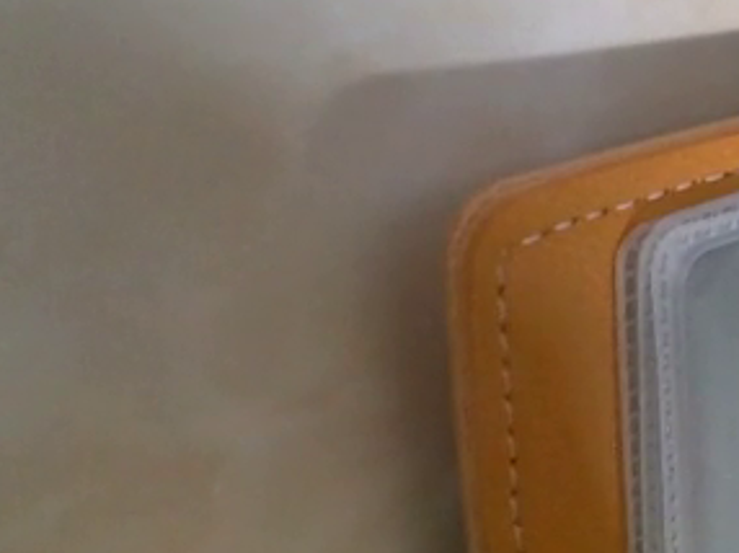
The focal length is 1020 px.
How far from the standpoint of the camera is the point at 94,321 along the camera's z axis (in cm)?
7.3

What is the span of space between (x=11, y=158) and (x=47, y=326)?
0.46 inches

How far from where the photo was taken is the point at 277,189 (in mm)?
75

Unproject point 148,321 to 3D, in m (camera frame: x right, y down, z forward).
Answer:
(-0.015, 0.003, 0.075)

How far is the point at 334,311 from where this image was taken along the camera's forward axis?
80mm

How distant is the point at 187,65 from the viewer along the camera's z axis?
2.76 inches

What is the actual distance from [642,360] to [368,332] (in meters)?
0.022

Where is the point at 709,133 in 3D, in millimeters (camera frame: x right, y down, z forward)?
(27, -11, 78)

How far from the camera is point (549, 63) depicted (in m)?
0.080

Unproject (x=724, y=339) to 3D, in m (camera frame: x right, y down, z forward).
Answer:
(0.029, 0.005, 0.080)

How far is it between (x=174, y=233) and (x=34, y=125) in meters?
0.011

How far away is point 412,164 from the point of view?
3.09 inches

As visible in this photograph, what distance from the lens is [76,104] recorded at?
6.8 centimetres

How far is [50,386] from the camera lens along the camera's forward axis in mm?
74

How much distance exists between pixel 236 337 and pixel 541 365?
0.075 ft

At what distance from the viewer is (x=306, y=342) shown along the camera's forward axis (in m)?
0.080

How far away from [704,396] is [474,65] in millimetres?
33
